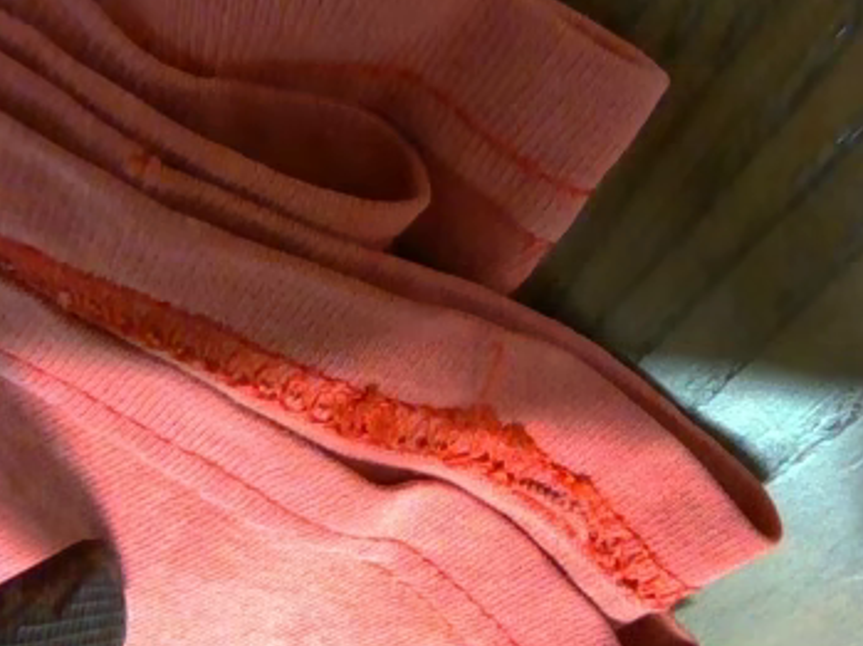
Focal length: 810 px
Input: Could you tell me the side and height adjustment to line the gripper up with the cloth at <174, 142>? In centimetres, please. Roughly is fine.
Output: left by 2 centimeters and up by 6 centimeters
